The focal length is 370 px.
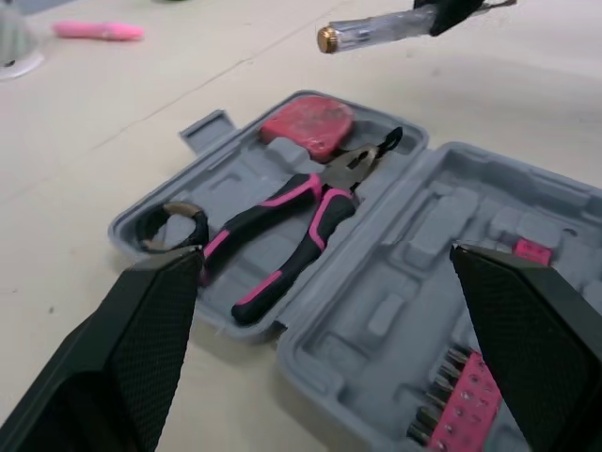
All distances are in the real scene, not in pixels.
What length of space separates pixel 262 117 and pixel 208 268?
0.14 metres

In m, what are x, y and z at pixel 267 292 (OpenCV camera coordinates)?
(-0.015, 0.031, 0.185)

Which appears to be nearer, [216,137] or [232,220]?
[232,220]

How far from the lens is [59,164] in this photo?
292mm

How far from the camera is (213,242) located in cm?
20.3

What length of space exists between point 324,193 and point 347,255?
5.6 cm

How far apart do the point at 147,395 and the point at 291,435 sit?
10.3 centimetres

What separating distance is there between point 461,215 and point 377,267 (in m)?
0.06

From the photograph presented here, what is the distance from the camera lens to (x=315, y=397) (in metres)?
0.15

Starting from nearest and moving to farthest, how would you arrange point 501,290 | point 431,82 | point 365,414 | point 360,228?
point 501,290 < point 365,414 < point 360,228 < point 431,82

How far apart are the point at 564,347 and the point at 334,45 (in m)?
0.18

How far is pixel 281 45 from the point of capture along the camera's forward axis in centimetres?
41.5

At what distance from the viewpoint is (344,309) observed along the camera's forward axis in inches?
6.98

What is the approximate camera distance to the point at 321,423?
0.505ft

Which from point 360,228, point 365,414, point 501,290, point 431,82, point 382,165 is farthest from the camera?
point 431,82

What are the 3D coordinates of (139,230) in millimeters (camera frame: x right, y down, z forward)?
(-95, 1, 226)

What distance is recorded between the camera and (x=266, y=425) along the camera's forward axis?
0.509ft

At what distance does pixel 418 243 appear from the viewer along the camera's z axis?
0.20 metres

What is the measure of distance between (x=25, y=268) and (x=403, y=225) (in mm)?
220

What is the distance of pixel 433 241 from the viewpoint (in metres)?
0.20

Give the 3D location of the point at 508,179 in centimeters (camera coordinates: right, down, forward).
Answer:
(13.0, -3.0, 23.0)

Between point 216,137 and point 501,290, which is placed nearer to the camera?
point 501,290

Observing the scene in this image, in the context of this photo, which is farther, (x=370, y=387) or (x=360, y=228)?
(x=360, y=228)
